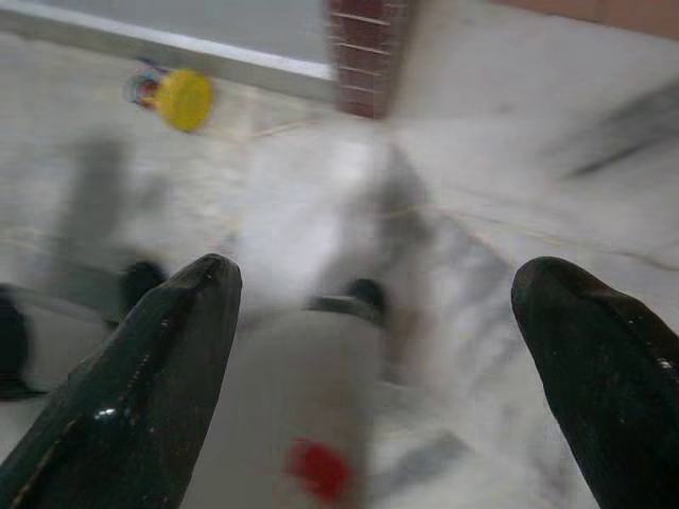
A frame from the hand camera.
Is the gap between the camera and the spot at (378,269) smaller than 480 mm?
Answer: no
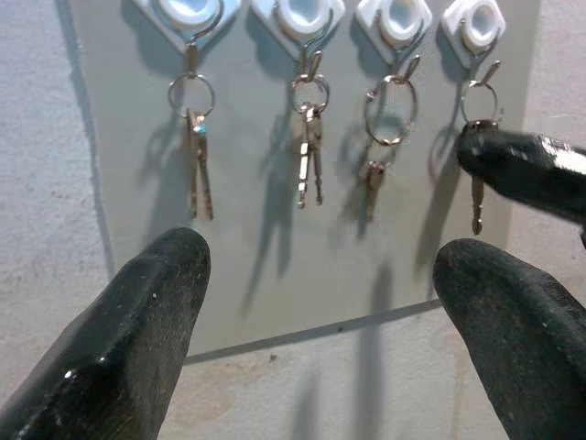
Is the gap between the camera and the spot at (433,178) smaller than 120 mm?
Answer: no
